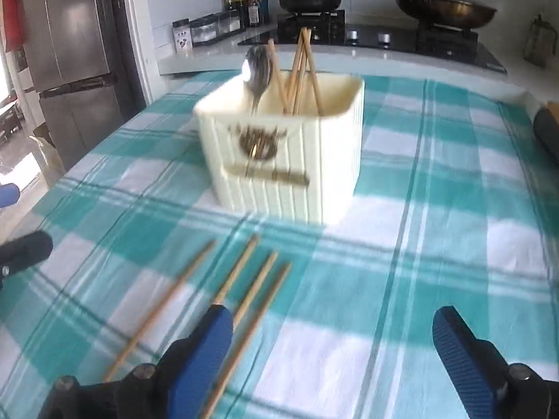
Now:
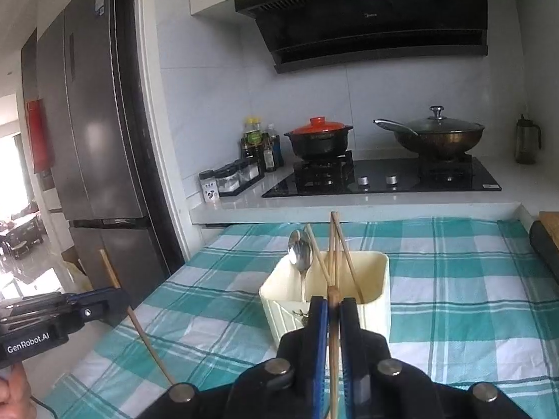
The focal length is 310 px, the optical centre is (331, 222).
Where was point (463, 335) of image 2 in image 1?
[447, 202]
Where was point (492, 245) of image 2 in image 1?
[489, 122]
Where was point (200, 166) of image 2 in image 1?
[175, 17]
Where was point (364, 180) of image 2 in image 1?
[353, 34]
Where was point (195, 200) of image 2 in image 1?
[165, 50]
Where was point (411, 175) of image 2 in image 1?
[407, 43]
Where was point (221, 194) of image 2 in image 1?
[194, 44]
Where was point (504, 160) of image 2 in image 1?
[511, 54]
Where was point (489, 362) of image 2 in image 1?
[477, 241]
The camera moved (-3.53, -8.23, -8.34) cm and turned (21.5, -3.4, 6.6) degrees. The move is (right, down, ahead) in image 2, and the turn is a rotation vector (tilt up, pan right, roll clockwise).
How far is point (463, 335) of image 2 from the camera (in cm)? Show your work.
Same point in image 1: (447, 202)
Lens distortion: too large to triangulate
Estimated depth ≈ 41.8 cm
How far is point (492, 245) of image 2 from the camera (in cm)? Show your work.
Same point in image 1: (489, 122)
Lens distortion: too large to triangulate
Estimated depth ≈ 63.9 cm
